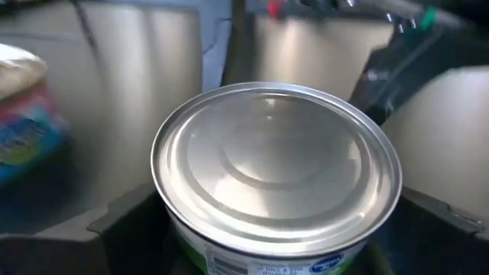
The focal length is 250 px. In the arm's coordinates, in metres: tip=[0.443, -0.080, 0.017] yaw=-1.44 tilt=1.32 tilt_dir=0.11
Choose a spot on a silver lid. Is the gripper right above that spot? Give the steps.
Silver lid: at (275, 168)
Where the gripper would land: (269, 182)
Error right in the image: about -0.003 m
Error up in the image: about -0.018 m, ignoring height (the point only appears above the landing spot because of the viewpoint)
Image right, in the arm's axes = (cos(yaw), sin(yaw)) = (cos(-1.44), sin(-1.44)) = (0.130, -0.991)
Image up, in the arm's axes = (-sin(yaw), cos(yaw)) = (0.991, 0.130)
Move = error right * image right + error up * image up = -0.003 * (0.130, -0.991) + (-0.018) * (0.991, 0.130) = (-0.018, 0.001) m
Target = tip + move = (0.443, -0.080) + (-0.018, 0.001) = (0.425, -0.079) m
Distance to move = sqrt((-0.018)^2 + 0.001^2) = 0.018 m
Lined up (within 0.02 m)? 0.018 < 0.02, so yes
